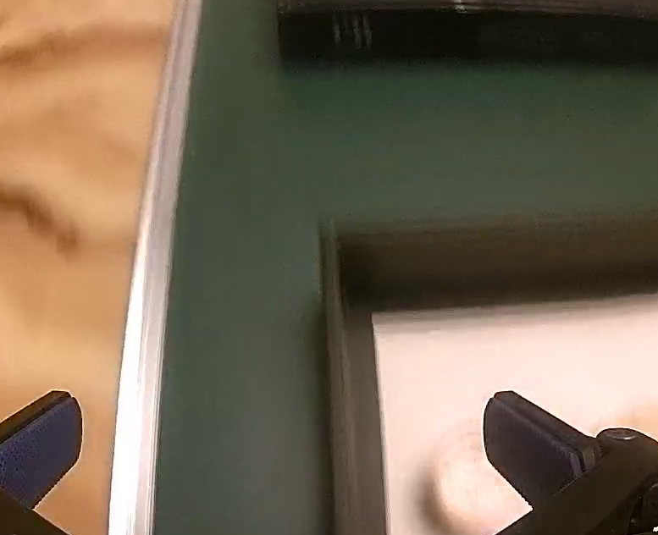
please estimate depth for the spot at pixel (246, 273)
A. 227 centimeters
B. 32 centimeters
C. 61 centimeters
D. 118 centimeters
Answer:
B
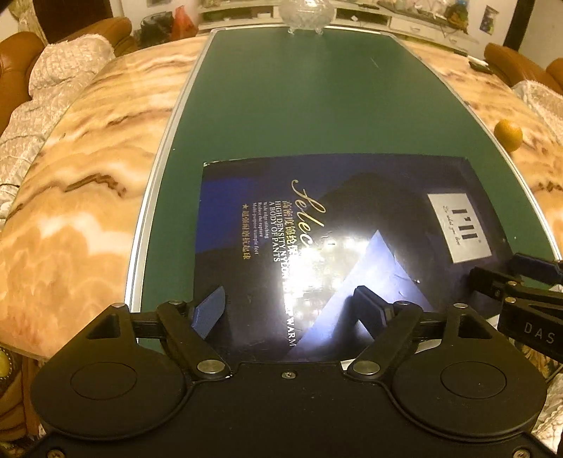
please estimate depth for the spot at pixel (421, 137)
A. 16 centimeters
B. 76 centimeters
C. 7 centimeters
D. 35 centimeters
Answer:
D
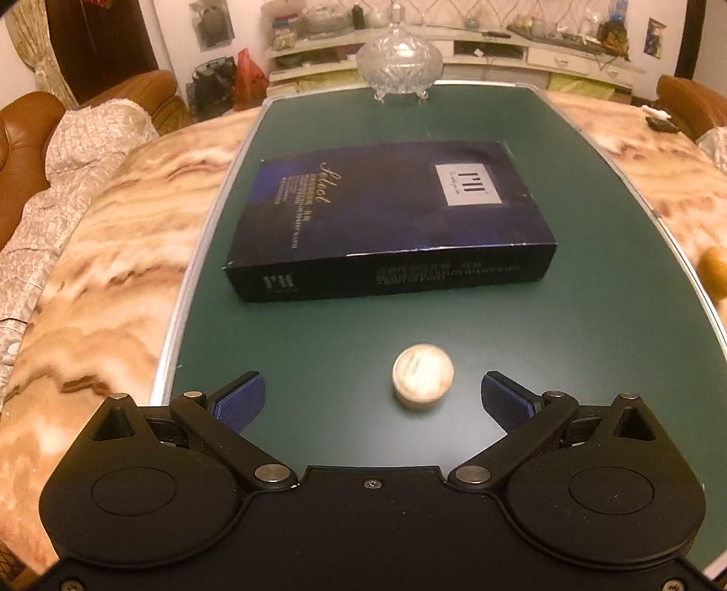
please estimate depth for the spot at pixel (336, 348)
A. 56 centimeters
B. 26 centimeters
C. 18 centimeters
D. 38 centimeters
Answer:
B
